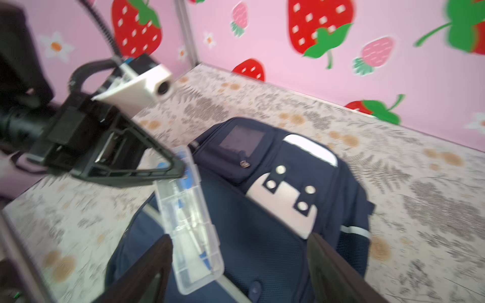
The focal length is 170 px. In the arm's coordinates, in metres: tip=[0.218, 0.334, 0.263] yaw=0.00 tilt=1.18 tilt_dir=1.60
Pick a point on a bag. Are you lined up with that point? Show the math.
Bag: at (280, 190)
Spot straight below the gripper: (246, 277)
Offset right in the image ~ 0.063 m
Offset up in the image ~ 0.115 m
Image right, in the arm's axes = (cos(yaw), sin(yaw)) = (cos(0.00), sin(0.00)) = (1.000, 0.000)
Image up, in the arm's axes = (-sin(yaw), cos(yaw)) = (0.000, 1.000)
Move = offset right * image right + offset up * image up = 0.063 * (1.000, 0.000) + 0.115 * (0.000, 1.000) = (0.063, 0.115) m
Goal = tip + move = (0.218, 0.334) + (0.063, 0.115) = (0.281, 0.449) m
Length of the move = sqrt(0.063**2 + 0.115**2) = 0.131 m
Lined up (within 0.02 m)? 0.131 >= 0.02, so no
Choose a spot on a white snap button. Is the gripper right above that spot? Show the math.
White snap button: at (302, 205)
Spot straight below the gripper: (246, 277)
Offset right in the image ~ 0.095 m
Offset up in the image ~ 0.089 m
Image right, in the arm's axes = (cos(yaw), sin(yaw)) = (cos(0.00), sin(0.00)) = (1.000, 0.000)
Image up, in the arm's axes = (-sin(yaw), cos(yaw)) = (0.000, 1.000)
Move = offset right * image right + offset up * image up = 0.095 * (1.000, 0.000) + 0.089 * (0.000, 1.000) = (0.095, 0.089) m
Goal = tip + move = (0.218, 0.334) + (0.095, 0.089) = (0.313, 0.423) m
Length of the move = sqrt(0.095**2 + 0.089**2) = 0.130 m
Lined up (within 0.02 m)? 0.130 >= 0.02, so no
